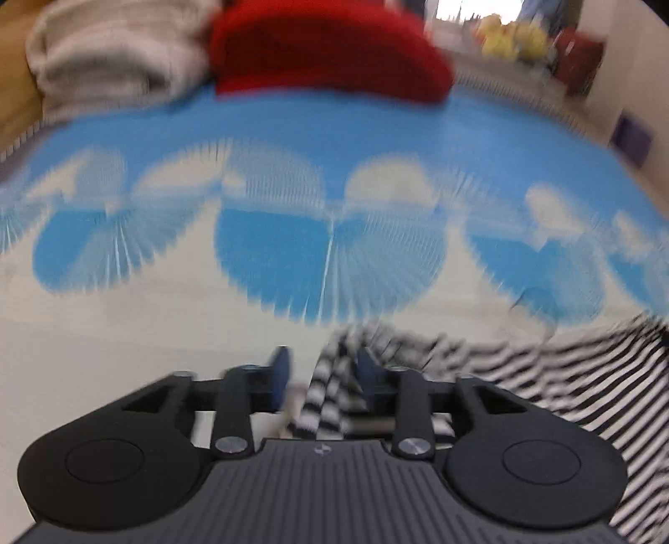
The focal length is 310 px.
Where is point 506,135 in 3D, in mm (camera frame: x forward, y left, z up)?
(649, -438, 348)

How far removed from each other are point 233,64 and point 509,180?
2.025ft

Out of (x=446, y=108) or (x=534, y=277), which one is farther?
(x=446, y=108)

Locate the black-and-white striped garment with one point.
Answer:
(542, 377)

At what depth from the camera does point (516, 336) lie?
0.28m

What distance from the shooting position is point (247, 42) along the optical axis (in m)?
0.51

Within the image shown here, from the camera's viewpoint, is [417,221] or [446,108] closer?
[417,221]

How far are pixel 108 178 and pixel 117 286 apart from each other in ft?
0.79

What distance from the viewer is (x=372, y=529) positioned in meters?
0.04

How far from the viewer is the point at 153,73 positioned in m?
0.49

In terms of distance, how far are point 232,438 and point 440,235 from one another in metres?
0.35

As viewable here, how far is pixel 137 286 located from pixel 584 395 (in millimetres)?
461

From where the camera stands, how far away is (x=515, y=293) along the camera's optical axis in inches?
12.56

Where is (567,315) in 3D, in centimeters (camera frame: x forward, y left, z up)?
(30.4, -28.9, -5.2)

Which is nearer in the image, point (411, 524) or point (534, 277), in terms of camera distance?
point (411, 524)

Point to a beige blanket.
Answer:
(108, 55)

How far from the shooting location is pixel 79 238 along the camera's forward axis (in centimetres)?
30.0

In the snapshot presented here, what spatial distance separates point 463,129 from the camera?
620mm

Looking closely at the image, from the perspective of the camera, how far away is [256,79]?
0.58 meters
